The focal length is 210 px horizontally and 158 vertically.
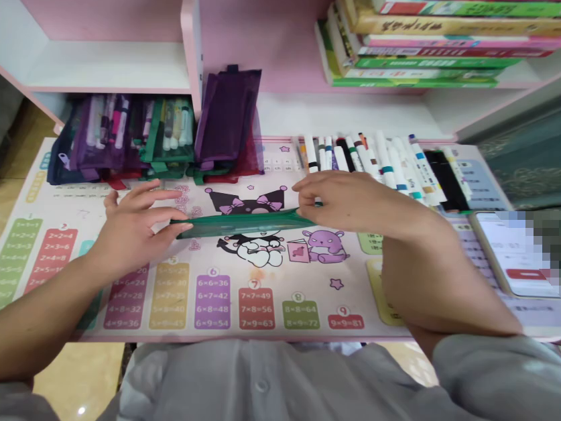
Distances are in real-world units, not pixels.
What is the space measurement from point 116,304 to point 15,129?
1489 millimetres

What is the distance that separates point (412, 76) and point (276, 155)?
0.208 m

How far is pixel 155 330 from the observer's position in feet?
0.782

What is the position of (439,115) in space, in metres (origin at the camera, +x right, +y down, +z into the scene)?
(0.312, -0.262, 0.534)

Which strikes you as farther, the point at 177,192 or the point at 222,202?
the point at 222,202

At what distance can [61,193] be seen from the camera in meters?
0.250

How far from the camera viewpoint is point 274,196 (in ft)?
1.181

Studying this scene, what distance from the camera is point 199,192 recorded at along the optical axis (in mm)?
323

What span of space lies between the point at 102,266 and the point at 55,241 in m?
0.175

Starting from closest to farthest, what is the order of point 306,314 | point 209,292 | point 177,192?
point 177,192 → point 209,292 → point 306,314

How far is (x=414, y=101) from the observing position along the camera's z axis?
540 millimetres

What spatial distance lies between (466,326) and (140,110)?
54.6 cm

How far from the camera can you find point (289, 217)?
0.281 metres

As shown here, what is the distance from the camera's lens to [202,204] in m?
0.318

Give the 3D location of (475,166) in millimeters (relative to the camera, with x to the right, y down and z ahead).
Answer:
(343, -111, 504)

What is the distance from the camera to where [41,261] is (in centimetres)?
21.3

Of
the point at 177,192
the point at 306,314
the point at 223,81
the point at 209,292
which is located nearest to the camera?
the point at 177,192

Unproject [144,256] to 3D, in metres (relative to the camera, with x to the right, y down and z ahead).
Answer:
(-0.134, 0.062, 0.182)

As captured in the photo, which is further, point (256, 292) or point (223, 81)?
point (223, 81)

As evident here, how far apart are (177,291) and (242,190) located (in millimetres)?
225

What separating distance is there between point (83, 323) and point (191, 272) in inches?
6.18

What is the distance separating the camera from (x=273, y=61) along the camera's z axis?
40.6 cm
